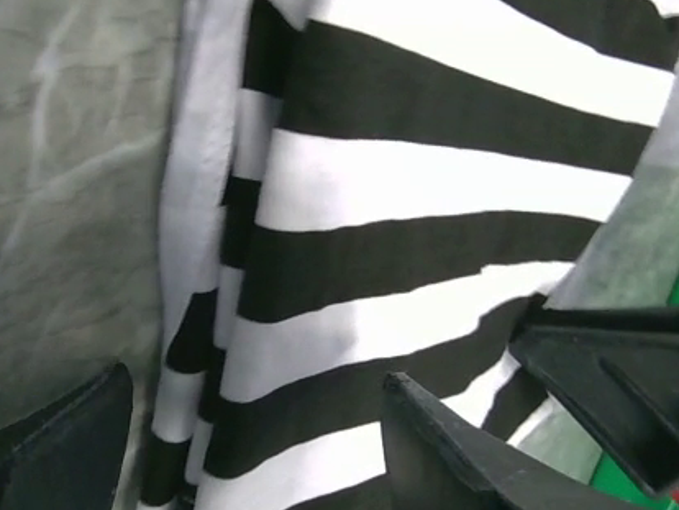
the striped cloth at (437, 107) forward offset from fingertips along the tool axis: 2.1 inches
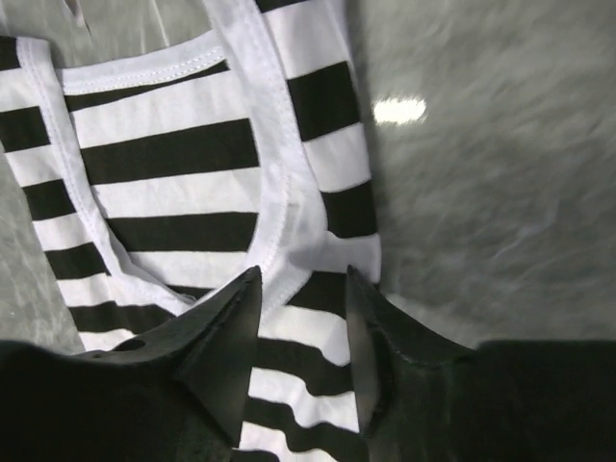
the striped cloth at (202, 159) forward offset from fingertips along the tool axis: 1.7 inches
